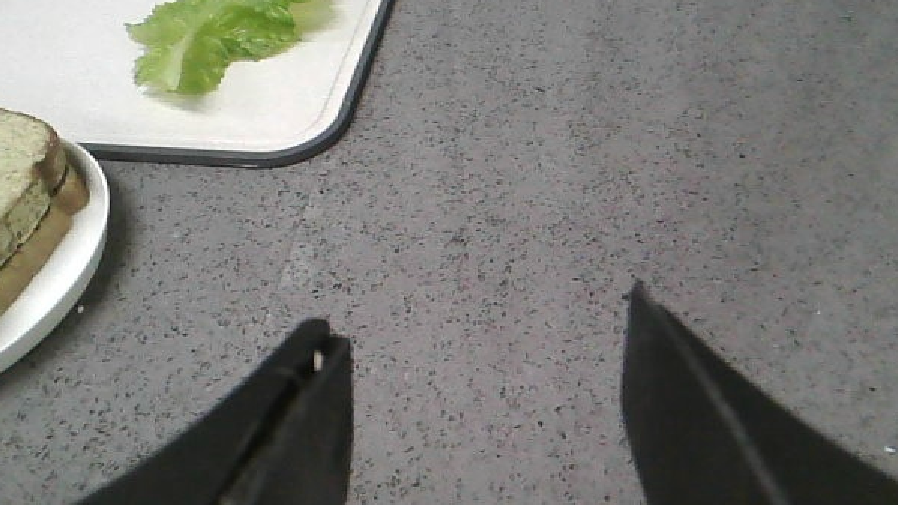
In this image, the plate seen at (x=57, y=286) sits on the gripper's left.
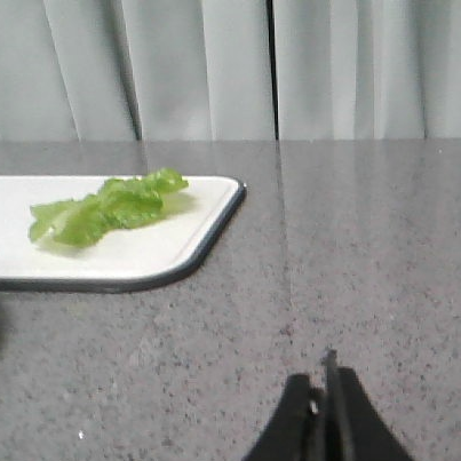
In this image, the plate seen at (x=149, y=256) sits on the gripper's left.
